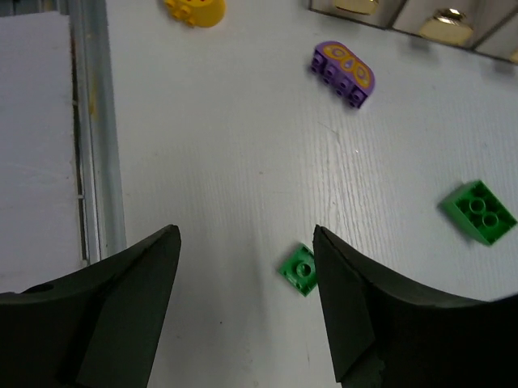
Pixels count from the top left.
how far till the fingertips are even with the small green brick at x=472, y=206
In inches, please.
about 3.4 in
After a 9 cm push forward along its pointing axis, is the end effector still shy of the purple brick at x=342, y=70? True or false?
true
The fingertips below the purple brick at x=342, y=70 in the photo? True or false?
true
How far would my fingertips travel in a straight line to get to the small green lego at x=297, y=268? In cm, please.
about 13.1 cm
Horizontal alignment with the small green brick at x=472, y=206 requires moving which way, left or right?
right
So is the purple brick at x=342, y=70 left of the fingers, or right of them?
right
